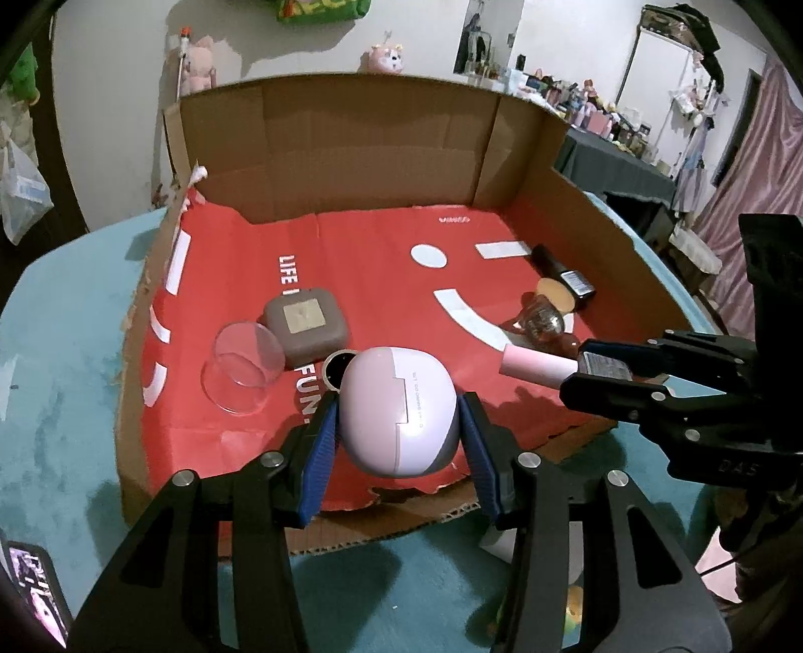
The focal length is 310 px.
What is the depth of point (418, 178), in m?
0.28
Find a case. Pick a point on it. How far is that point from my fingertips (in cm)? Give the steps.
Where the fingertips would meet: at (398, 402), depth: about 13.1 cm
Case: at (399, 408), depth: about 9.9 cm
Ahead = object depth - fingertip depth = 9.9 - 13.1 = -3.2 cm
Right of the fingertips: about 0.0 cm
Down from the fingertips: about -0.6 cm
Distance = sqrt(ahead^2 + right^2 + down^2) = sqrt((-3.2)^2 + 0.0^2 + (-0.6)^2) = 3.3 cm
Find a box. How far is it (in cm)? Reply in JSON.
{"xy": [382, 146], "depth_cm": 24.7}
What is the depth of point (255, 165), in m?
0.22
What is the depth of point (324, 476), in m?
0.08
